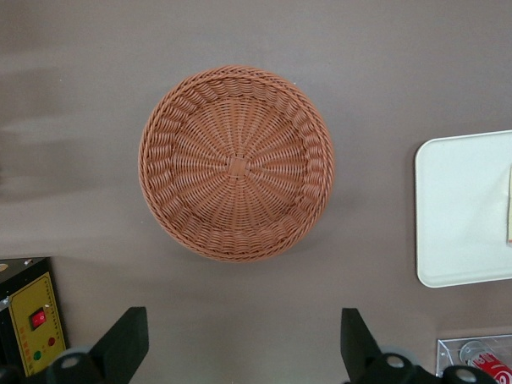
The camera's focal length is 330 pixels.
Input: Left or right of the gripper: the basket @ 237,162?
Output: left
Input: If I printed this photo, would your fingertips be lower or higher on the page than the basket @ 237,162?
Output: lower
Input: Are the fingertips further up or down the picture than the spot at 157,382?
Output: up
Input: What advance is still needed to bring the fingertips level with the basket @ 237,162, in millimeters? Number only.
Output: 383
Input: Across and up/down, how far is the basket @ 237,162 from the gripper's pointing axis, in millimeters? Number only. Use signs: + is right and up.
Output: [-41, 62]
